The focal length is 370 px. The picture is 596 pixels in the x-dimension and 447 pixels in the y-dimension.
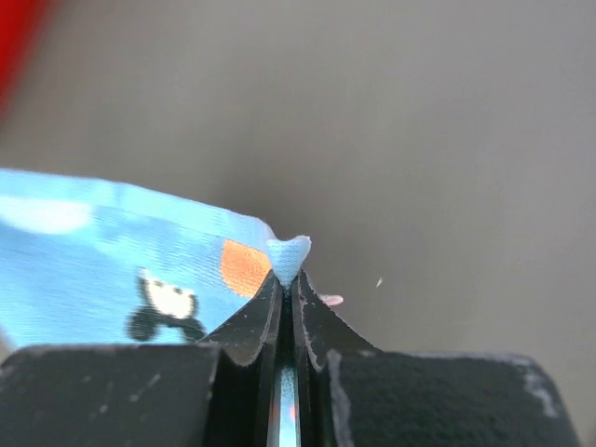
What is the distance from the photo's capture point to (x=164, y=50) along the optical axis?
345mm

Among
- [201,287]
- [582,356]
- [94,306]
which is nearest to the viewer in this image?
[201,287]

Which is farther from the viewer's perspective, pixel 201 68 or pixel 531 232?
pixel 201 68

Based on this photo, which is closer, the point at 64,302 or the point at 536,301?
the point at 64,302

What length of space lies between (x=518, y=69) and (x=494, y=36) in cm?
3.6

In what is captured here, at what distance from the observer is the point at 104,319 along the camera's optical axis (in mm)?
209

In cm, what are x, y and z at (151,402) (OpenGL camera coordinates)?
(-1.2, -1.5, -3.0)

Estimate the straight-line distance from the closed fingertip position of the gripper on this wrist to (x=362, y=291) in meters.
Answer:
0.170

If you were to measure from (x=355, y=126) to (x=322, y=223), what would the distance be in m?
0.090

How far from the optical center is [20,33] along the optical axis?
325 mm

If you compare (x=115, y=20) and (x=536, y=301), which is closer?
(x=536, y=301)

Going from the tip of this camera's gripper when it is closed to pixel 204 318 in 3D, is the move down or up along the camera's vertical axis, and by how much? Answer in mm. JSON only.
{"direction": "down", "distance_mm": 28}

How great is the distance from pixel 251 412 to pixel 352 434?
0.027 metres

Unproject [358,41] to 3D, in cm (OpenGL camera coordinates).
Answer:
(5.5, 16.8, -32.9)

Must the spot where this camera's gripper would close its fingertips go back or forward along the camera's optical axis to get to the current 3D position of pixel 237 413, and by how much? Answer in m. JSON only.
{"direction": "back", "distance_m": 0.108}

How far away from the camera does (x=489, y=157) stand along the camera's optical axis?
30.7 centimetres

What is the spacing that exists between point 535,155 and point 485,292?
0.123 metres

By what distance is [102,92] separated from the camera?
0.346 m

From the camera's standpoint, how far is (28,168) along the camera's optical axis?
0.344 m

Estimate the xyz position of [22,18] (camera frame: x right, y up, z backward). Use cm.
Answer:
(-24.4, 18.5, -32.1)

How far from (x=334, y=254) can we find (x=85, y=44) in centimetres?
31.6

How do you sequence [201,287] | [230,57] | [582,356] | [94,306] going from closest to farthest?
[201,287]
[94,306]
[582,356]
[230,57]

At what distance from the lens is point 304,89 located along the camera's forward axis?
328 mm

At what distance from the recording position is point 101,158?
339 mm

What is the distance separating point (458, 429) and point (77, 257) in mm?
218

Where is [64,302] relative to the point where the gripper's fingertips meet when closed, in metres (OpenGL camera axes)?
(-0.133, -0.024, -0.062)

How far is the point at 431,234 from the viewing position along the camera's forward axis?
30.5 centimetres
